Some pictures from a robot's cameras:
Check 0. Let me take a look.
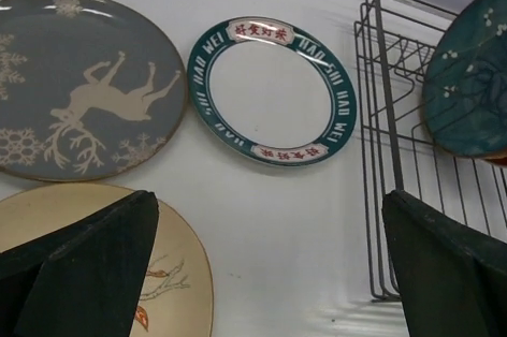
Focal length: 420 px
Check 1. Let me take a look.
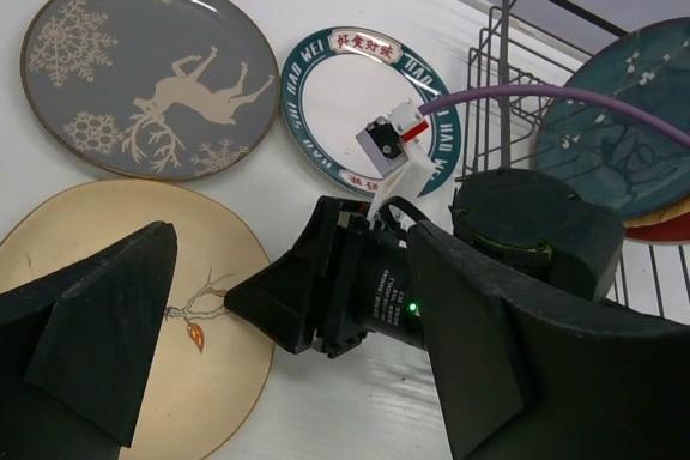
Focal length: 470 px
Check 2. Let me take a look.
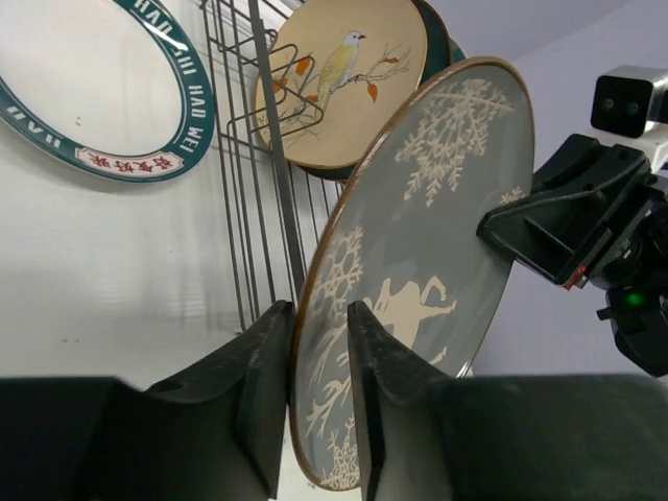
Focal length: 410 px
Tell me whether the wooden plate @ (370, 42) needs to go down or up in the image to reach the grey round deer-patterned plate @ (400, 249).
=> Down
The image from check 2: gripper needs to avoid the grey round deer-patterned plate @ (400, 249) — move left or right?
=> Left
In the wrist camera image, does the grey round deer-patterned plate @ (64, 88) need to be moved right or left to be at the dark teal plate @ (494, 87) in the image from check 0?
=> Right
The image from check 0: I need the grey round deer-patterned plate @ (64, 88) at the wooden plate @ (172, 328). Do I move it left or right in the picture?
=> Right
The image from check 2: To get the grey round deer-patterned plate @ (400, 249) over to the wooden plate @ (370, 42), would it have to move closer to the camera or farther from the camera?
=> Farther
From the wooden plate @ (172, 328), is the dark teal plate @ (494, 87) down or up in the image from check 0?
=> Up
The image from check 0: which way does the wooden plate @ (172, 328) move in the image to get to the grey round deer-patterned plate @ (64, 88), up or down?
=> Up
